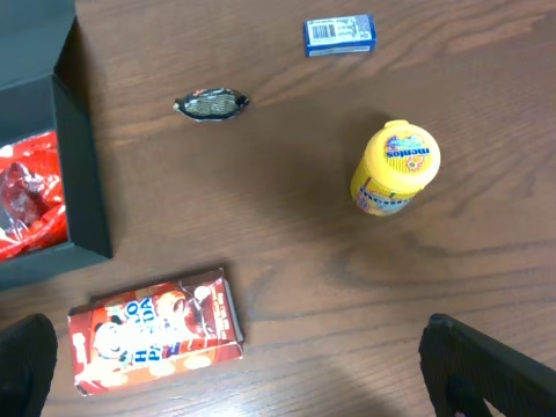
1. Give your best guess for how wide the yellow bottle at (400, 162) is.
5.4cm.
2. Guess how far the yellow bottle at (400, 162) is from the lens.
29.0cm.
